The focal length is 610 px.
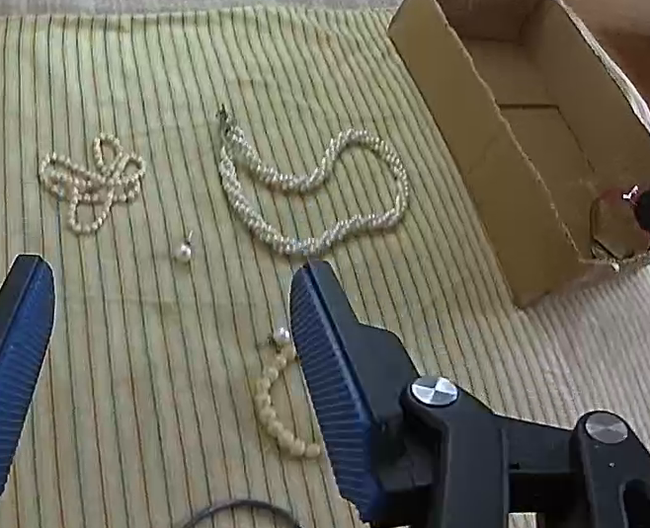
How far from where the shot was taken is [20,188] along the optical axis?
0.28 metres

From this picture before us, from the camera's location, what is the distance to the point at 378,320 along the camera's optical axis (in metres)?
0.34

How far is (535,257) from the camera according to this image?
0.36 metres

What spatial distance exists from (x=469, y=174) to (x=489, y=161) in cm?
2.3

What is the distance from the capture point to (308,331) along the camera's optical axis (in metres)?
0.11

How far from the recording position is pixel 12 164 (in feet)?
0.94

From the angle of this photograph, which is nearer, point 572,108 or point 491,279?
point 491,279

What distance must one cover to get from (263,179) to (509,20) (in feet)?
1.01

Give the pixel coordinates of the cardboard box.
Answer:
(541,188)

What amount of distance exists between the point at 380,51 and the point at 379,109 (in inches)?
2.55

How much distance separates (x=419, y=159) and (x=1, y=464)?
14.25 inches

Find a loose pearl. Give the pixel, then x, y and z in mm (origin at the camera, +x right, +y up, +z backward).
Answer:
(183,254), at (-71, 5, -302)

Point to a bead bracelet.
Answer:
(280, 410)

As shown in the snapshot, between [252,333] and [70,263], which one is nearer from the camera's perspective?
[70,263]

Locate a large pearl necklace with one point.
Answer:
[314, 192]

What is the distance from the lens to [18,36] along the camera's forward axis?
32.2cm

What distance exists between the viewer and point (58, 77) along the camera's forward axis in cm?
32.1

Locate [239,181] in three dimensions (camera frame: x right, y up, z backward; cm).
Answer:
(-4.9, 4.7, -34.2)

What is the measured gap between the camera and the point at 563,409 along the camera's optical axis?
14.16 inches

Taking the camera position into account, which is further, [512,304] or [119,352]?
[512,304]

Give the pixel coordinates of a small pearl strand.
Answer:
(92,178)

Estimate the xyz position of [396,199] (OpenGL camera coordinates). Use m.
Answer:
(0.045, 0.039, -0.384)
